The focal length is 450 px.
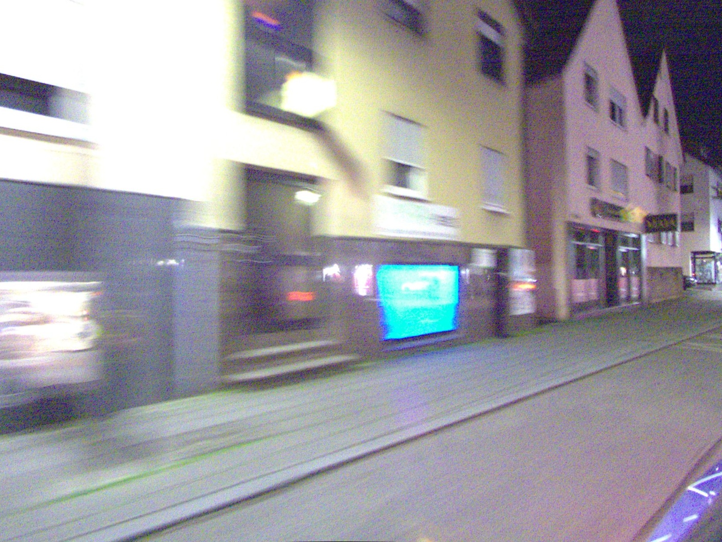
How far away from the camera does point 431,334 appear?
8.75 meters

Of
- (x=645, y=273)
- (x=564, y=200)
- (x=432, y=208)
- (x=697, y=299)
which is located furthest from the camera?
(x=697, y=299)

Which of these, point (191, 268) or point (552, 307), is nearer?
point (191, 268)

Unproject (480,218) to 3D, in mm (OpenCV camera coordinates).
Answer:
(2657, -1127, 10108)

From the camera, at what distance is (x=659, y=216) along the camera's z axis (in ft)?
63.2

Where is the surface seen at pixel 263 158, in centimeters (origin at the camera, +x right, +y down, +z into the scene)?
(-133, -147, 605)

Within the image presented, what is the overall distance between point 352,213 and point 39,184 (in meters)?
4.28

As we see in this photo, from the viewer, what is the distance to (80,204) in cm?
438

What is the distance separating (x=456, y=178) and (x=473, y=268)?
6.11 feet

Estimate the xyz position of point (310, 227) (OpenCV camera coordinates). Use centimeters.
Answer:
(-85, -69, 742)

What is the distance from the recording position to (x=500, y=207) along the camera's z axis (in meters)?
10.7

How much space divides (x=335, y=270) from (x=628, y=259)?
1647cm

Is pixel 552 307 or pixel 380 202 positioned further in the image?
pixel 552 307

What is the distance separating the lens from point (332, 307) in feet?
22.6

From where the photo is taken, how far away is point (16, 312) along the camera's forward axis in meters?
5.50

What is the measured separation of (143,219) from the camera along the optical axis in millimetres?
4808

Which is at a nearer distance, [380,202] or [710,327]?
[380,202]

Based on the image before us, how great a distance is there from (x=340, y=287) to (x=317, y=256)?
600 mm

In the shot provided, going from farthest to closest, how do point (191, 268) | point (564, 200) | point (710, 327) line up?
point (564, 200) → point (710, 327) → point (191, 268)

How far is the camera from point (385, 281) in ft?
24.9

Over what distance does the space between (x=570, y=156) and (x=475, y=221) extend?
6.10 m

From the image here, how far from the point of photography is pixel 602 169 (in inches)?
633

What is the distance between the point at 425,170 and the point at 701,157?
35240 mm
